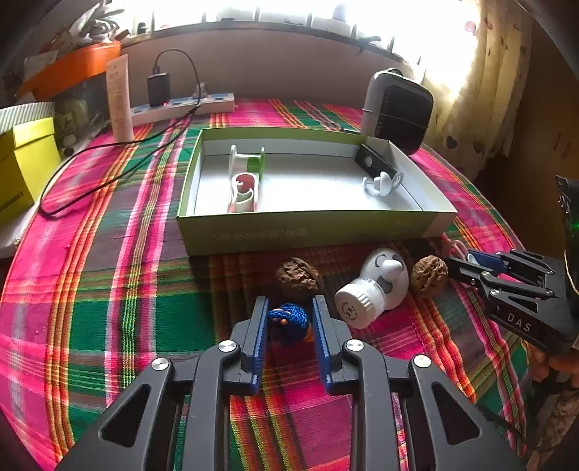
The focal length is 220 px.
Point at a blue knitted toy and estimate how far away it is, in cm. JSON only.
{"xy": [292, 319], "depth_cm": 10.7}
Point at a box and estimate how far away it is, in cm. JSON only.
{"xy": [312, 200], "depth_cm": 20.0}
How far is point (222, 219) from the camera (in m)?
0.125
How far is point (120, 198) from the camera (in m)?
0.173
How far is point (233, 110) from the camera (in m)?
0.355
